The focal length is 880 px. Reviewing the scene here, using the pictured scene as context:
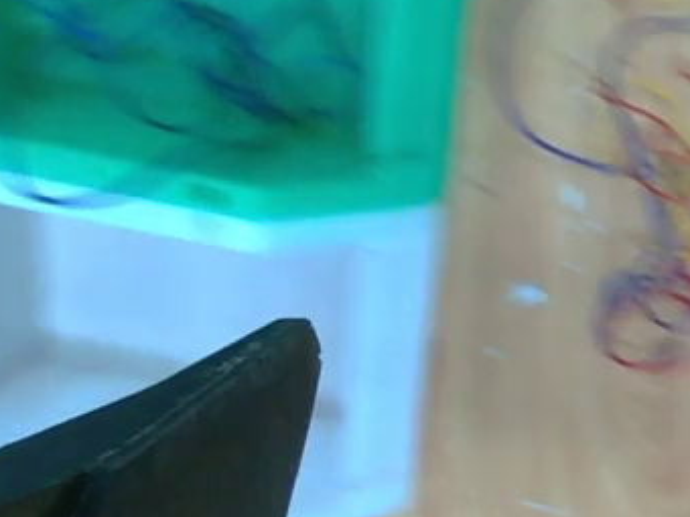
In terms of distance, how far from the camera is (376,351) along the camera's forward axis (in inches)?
12.04

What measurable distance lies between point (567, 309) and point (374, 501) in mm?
100

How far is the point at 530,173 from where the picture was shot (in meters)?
0.311

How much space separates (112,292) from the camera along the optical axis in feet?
1.279

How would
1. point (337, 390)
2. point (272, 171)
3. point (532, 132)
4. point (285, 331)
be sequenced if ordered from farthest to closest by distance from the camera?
point (337, 390), point (532, 132), point (272, 171), point (285, 331)

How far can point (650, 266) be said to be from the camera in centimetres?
30.5

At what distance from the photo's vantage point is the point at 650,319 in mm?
312

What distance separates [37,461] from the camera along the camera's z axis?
9.5cm

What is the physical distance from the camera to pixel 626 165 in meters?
0.297

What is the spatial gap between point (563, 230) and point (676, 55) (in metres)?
0.075

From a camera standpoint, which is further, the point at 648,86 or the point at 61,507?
the point at 648,86

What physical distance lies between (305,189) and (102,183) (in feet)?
0.186

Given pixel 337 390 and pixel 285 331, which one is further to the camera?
pixel 337 390

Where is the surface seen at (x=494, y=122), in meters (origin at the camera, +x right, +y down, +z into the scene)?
(0.053, -0.049, 0.310)

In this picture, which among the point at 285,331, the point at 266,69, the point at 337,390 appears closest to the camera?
the point at 285,331

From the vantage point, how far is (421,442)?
1.194ft

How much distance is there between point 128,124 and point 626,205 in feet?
0.551

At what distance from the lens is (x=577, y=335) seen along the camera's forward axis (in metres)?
0.324

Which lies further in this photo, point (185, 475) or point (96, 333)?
point (96, 333)

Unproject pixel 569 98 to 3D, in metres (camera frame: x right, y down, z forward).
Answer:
(0.077, -0.056, 0.297)

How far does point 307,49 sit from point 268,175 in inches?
2.83

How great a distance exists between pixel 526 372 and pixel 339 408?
0.246ft

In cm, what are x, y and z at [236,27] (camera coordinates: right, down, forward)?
(-3.7, -8.3, 32.8)
